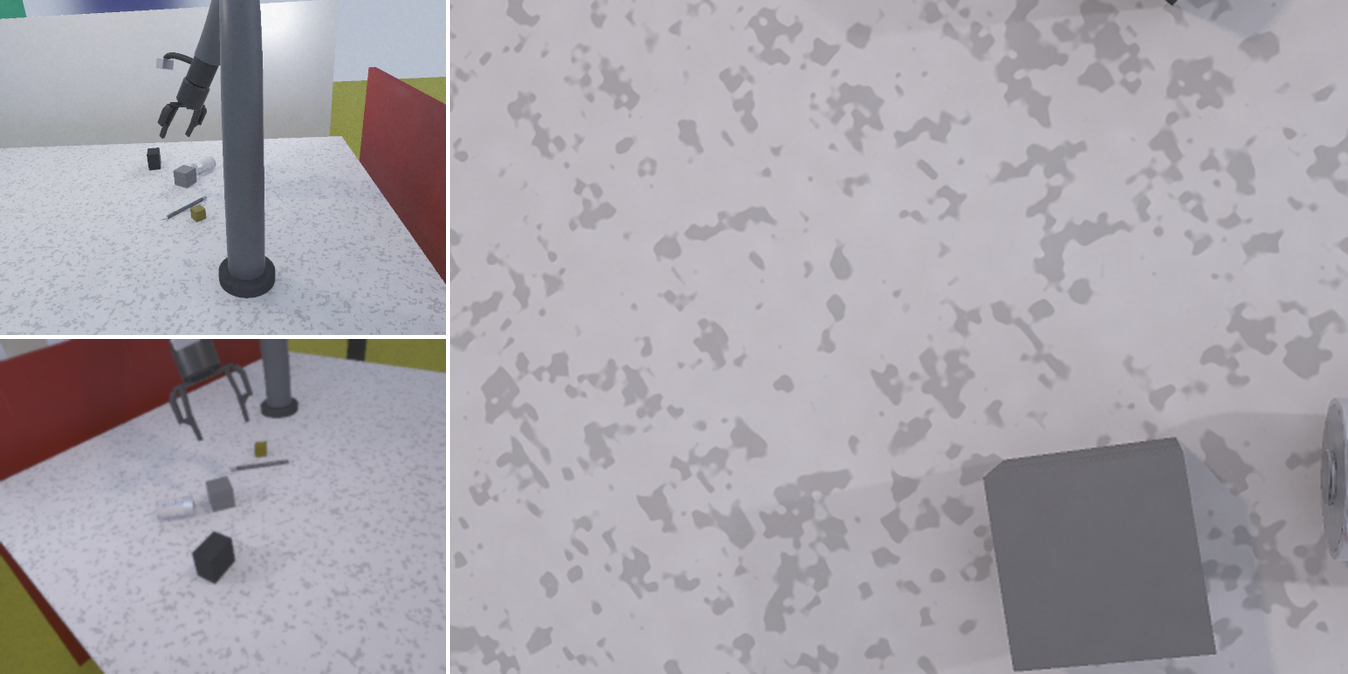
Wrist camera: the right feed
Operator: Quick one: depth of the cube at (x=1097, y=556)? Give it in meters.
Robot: 0.227
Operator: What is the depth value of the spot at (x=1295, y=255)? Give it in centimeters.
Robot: 25.7
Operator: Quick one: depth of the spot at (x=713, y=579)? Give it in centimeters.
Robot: 28.3
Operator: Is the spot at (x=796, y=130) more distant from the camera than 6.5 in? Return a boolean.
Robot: True
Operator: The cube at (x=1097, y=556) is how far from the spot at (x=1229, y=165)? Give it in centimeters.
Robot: 9.4
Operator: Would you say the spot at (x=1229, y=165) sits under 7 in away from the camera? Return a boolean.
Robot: False
